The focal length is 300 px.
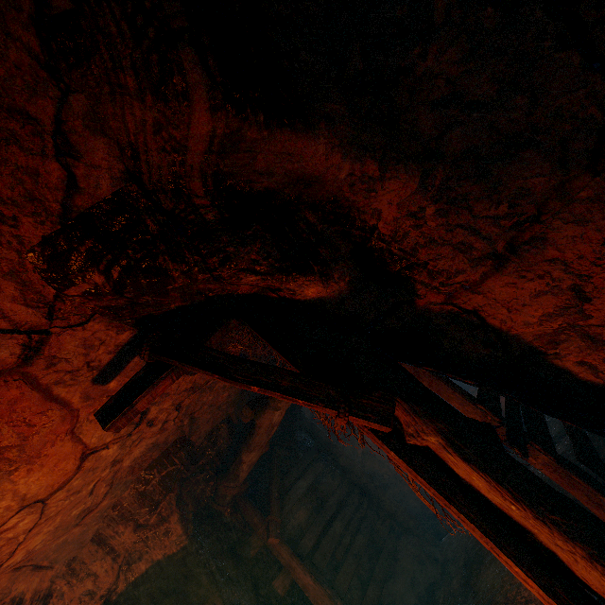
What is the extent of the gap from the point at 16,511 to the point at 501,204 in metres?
4.29

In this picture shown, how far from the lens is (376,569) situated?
5.66 metres

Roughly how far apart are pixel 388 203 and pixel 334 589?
250 inches

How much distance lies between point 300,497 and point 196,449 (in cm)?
290

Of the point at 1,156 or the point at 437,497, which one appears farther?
the point at 437,497

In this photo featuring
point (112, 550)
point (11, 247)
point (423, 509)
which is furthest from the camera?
point (423, 509)

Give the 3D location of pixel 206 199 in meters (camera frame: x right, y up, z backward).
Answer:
(-0.64, 0.68, -2.01)

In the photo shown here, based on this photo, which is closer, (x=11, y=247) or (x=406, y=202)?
(x=11, y=247)

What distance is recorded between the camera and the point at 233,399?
4938 millimetres

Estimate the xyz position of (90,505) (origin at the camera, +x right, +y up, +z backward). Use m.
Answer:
(-2.43, -2.33, -3.47)

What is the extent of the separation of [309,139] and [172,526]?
539 centimetres

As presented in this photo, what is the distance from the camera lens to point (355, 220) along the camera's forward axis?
2184 mm

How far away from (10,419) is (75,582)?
3556 millimetres

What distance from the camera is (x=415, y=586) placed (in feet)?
19.0

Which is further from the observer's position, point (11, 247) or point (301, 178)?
point (301, 178)

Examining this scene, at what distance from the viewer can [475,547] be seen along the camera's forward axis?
543cm

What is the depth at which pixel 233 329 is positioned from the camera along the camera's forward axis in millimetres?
2773

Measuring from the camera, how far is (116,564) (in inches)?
165

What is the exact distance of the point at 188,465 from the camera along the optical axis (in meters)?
4.95

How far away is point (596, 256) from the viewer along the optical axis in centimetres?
159

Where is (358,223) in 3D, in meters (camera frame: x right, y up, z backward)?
(0.41, 0.57, -2.19)

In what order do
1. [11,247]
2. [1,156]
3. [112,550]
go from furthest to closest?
[112,550] → [11,247] → [1,156]

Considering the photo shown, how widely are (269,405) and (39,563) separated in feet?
10.3
